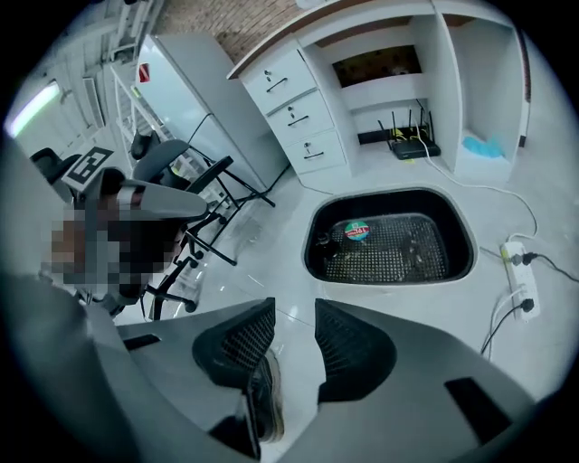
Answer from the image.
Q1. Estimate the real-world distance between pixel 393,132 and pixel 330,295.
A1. roughly 111.3 cm

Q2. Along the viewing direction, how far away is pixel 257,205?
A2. roughly 100.4 cm

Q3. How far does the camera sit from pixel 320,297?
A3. roughly 38.0 cm

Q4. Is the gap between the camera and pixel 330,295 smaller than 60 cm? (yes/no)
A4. yes

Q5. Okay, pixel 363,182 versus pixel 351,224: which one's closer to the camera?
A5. pixel 351,224

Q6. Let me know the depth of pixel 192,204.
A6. roughly 13.4 cm

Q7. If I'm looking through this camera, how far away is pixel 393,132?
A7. roughly 69.2 cm

